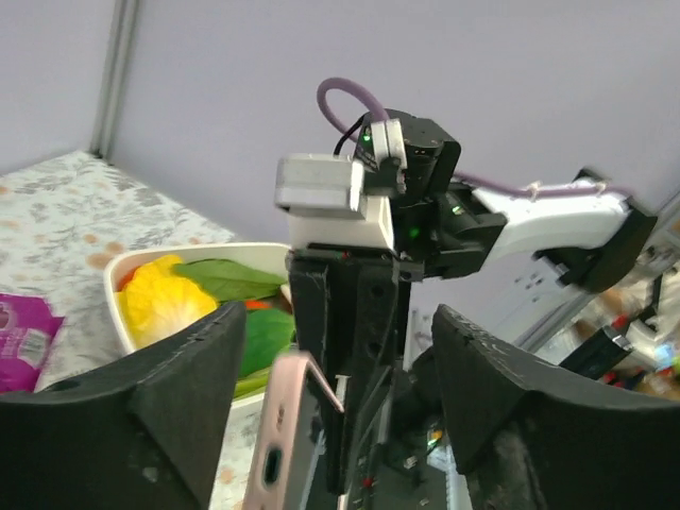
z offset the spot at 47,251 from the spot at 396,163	16.3in
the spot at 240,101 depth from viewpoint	31.4in
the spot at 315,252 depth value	9.3in
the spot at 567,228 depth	16.1in
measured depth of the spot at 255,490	4.6in
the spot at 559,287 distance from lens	19.6in
